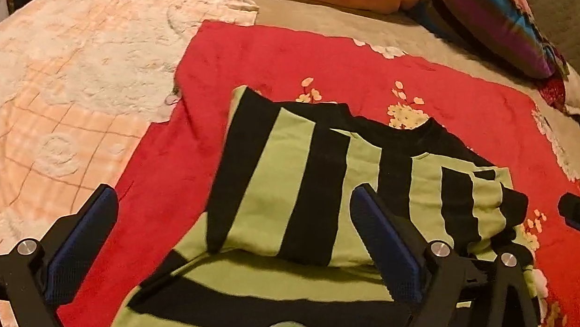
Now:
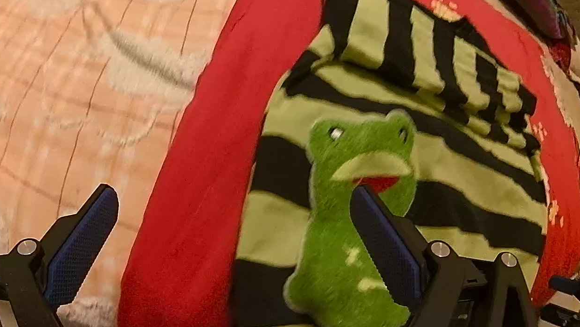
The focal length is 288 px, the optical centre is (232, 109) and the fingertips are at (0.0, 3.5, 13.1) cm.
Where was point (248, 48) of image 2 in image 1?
[114, 246]
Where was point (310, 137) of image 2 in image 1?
out of view
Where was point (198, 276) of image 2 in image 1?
out of view
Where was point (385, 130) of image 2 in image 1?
out of view
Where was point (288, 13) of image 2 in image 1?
[175, 187]
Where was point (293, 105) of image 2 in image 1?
[141, 324]
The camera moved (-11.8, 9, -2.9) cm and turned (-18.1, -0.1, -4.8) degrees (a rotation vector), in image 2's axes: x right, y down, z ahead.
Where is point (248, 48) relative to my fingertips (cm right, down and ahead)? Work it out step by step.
Same point in image 1: (114, 246)
Lens distortion: too large to triangulate
Estimated depth: about 25.5 cm
Right of the camera = (x - centre x) * depth / focal length = (248 - 232) * 25.5 / 288 = 1.4 cm
Down from the camera = (y - centre y) * depth / focal length = (48 - 109) * 25.5 / 288 = -5.4 cm
From the fingertips = (right, down, depth) - fingertips = (1.4, -5.4, 25.5) - (0.0, 3.5, 13.1) = (1.4, -8.9, 12.4) cm
Would the fingertips close on that exact spot? no
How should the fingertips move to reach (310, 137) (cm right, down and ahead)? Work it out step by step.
Same point in image 1: out of view, so can't triangulate
Estimated depth: about 19.8 cm
Right of the camera: about 5.6 cm
Down from the camera: about 2.0 cm
From the fingertips = (right, down, depth) - fingertips = (5.6, 2.0, 19.8) - (0.0, 3.5, 13.1) = (5.6, -1.5, 6.7) cm
Would the fingertips close on that exact spot? no
